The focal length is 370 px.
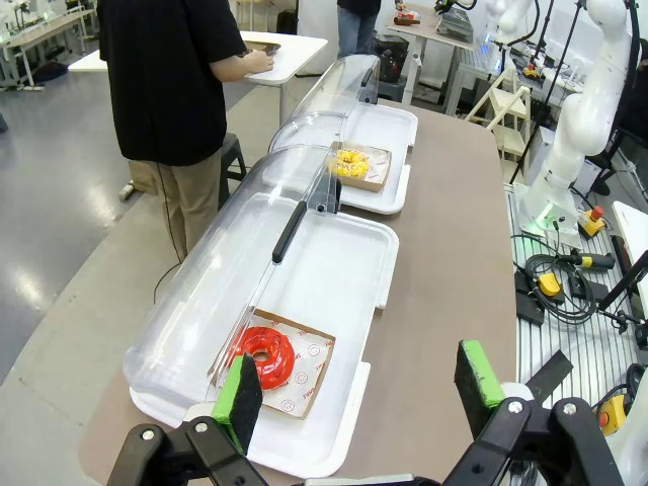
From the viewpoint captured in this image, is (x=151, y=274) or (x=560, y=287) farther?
(x=151, y=274)

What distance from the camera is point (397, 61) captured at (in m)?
2.272

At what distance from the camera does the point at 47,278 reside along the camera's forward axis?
5.104 feet

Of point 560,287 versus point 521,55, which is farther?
point 521,55

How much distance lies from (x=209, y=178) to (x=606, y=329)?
121.3cm

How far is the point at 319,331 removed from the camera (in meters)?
0.513

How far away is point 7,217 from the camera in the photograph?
1.810 m

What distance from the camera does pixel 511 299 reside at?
24.46 inches

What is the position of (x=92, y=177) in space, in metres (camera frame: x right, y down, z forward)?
(-1.553, -0.471, 2.108)

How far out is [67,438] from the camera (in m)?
1.065

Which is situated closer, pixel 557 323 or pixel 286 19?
pixel 557 323

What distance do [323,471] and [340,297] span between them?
27.8 centimetres

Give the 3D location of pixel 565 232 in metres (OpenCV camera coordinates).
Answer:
(0.739, -0.046, 0.944)

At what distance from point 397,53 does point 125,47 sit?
2.023m

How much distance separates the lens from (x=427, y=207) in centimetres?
76.5

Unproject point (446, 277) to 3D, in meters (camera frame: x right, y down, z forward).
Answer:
(0.225, 0.056, 0.642)

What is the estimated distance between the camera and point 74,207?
1.913m

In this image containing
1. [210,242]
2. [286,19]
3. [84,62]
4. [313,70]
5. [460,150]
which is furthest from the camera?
[313,70]

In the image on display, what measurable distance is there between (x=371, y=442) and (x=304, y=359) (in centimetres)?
15.2

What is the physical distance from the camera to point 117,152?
2.310 meters

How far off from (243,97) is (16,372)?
2559mm

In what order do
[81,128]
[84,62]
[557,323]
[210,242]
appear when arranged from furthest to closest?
[81,128], [84,62], [557,323], [210,242]

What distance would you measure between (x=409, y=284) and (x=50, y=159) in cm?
286.7
